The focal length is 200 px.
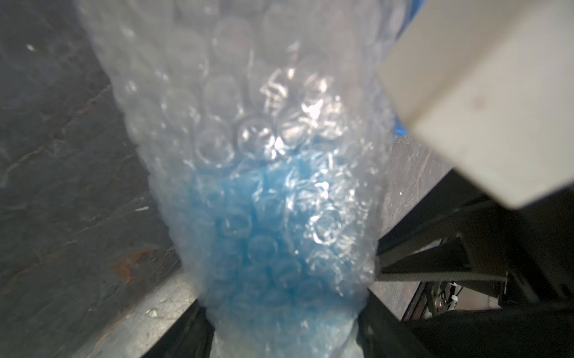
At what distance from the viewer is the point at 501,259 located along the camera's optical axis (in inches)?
3.94

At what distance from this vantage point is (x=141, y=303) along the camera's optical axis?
4.05 inches

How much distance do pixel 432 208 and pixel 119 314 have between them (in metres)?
0.159

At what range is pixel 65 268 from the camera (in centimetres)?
8.6

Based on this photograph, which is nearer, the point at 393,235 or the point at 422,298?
the point at 393,235

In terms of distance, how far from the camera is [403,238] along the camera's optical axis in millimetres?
101

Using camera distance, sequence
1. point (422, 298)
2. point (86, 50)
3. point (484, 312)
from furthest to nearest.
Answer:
point (422, 298), point (86, 50), point (484, 312)

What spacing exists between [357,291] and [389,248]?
0.041 metres

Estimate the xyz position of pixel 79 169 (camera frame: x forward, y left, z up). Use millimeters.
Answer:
(88, 90, 5)

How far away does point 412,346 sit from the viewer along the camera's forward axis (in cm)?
6.0

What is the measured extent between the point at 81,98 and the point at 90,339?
102 millimetres

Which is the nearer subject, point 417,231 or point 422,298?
point 417,231

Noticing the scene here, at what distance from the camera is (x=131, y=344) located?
0.101 metres

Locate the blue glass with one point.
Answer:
[264,232]

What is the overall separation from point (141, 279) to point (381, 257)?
4.98 inches

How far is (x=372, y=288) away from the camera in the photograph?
23.5 centimetres

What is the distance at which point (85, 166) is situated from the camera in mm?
89

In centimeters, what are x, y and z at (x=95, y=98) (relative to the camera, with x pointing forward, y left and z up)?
(9.0, 8.5, 3.5)

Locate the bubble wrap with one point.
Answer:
(248, 123)
